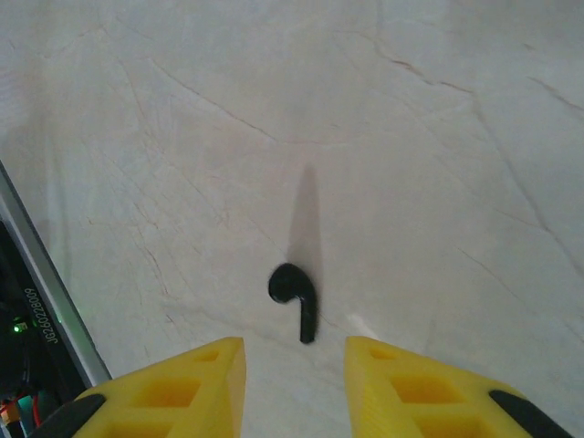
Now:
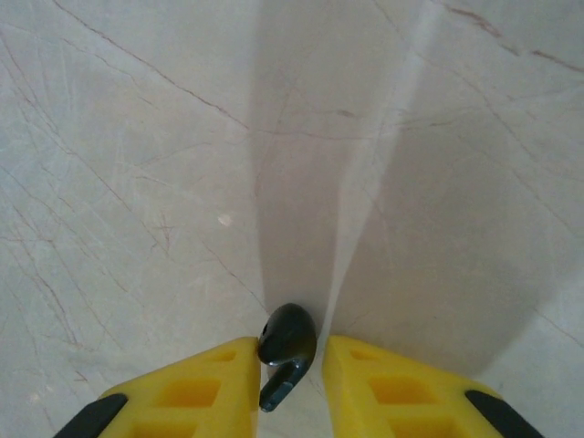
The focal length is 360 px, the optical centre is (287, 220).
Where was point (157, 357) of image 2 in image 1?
[219, 300]
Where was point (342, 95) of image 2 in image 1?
[332, 116]
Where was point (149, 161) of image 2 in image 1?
[217, 166]
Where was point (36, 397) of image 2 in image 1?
[139, 336]
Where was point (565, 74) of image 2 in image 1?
[460, 94]
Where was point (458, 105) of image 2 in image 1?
[400, 117]
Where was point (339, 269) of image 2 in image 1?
[333, 229]
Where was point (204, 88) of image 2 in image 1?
[251, 118]
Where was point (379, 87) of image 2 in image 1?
[353, 110]
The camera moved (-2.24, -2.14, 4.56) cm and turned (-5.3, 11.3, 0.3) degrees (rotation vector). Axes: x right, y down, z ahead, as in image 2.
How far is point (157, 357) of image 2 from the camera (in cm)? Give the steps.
Match in image 1: (219, 300)
Lens distortion: small
Without the rotation = (219, 300) rotated by (5.3, -11.3, -0.3) degrees = (144, 270)
Shift in y = 270 - 357 = -87 px
Pixels from centre = 270 - 220 = 50 px
Depth = (focal length × move down - pixels from centre × move ahead) / shift = (360 × (-2.14) - 50 × 4.56) / (-87) = (-770.4 - 228) / (-87) = -998.4 / (-87) = 11.5 cm
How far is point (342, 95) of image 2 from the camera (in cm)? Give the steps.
Match in image 1: (332, 116)
Lens distortion: small
Without the rotation = (332, 116) rotated by (5.3, -11.3, -0.3) degrees = (260, 79)
Shift in x = 260 - 342 = -82 px
Pixels from centre = 260 - 287 = -27 px
Depth = (focal length × move right - pixels from centre × move ahead) / shift = (360 × (-2.24) - (-27) × 4.56) / (-82) = (-806.4 - (-123.12)) / (-82) = -683.28 / (-82) = 8.3 cm
